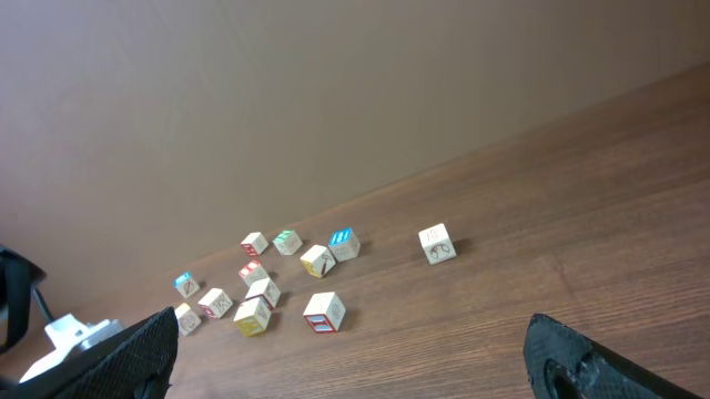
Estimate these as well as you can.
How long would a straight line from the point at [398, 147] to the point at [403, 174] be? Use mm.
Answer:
49 millimeters.
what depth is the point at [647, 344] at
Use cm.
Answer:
23.1 centimeters.
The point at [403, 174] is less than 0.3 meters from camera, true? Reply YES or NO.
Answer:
NO.
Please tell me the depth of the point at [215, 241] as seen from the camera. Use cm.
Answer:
73.7 centimeters.
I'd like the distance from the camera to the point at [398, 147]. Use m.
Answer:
0.609 meters.
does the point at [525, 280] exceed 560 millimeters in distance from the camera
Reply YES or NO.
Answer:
NO.
